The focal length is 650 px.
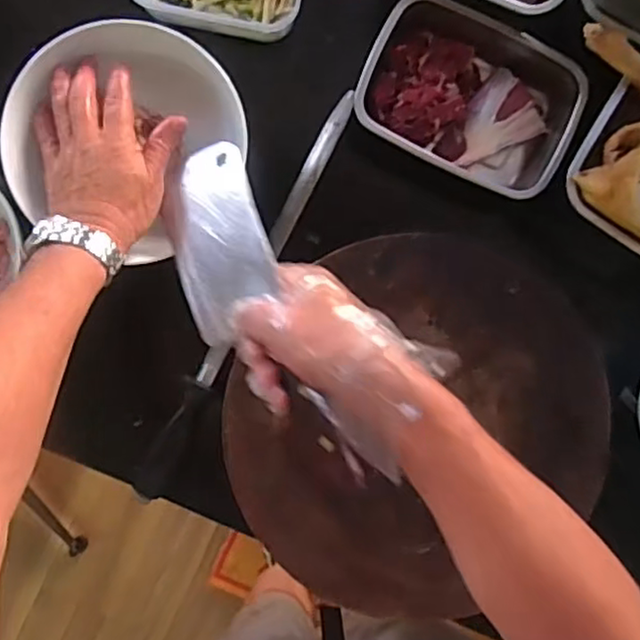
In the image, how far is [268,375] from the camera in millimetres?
434

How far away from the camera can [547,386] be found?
23.00 inches

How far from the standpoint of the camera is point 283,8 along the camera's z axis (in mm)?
567

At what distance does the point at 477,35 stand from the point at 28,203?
412mm

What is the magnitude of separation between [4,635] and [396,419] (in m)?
1.22

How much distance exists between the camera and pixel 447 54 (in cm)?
56.8

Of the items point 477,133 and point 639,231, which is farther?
point 477,133

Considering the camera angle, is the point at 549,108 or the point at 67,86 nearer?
the point at 67,86

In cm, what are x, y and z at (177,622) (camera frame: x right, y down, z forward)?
(-27.7, 58.4, 130.6)

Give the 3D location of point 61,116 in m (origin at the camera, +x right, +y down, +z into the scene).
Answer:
(-0.209, -0.165, 0.513)

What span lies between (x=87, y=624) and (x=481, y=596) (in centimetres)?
109.8

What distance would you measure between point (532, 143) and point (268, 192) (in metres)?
0.25

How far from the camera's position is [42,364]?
0.40 meters

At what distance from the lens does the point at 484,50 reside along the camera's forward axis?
571 millimetres

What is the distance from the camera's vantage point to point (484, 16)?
1.754 feet

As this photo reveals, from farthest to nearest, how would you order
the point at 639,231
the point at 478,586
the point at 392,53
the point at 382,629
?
the point at 382,629 → the point at 392,53 → the point at 639,231 → the point at 478,586

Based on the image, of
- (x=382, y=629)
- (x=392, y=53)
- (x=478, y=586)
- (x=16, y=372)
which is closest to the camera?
(x=16, y=372)

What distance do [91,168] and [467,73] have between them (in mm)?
339

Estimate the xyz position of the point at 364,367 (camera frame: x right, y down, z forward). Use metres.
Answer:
(0.027, 0.028, 0.402)

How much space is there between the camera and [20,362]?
15.18 inches

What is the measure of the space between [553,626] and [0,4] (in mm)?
658

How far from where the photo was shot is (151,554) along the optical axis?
4.249 ft

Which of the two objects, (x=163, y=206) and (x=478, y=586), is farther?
(x=163, y=206)
